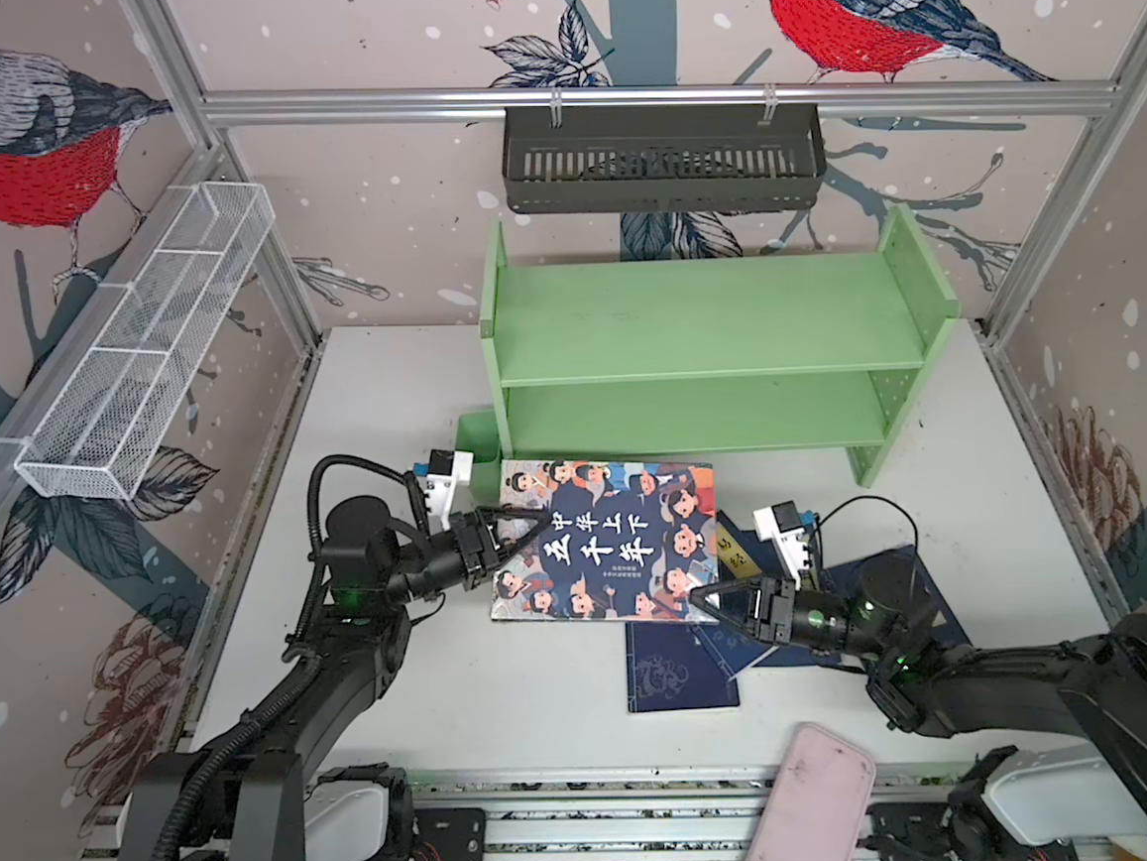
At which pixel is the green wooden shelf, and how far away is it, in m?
(721, 354), 0.818 m
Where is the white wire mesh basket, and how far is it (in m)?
(98, 437), 0.707 m
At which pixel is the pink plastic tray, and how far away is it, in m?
(804, 854), 0.717 m
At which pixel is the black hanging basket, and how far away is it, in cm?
(558, 160), 95.0 cm
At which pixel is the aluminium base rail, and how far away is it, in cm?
(577, 859), 74.7 cm
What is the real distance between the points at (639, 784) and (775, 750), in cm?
15.7
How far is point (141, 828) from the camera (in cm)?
41.6
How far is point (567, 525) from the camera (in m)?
0.772
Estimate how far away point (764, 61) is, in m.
0.937
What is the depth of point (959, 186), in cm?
107.1
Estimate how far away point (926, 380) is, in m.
0.831
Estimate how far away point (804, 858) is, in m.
0.714
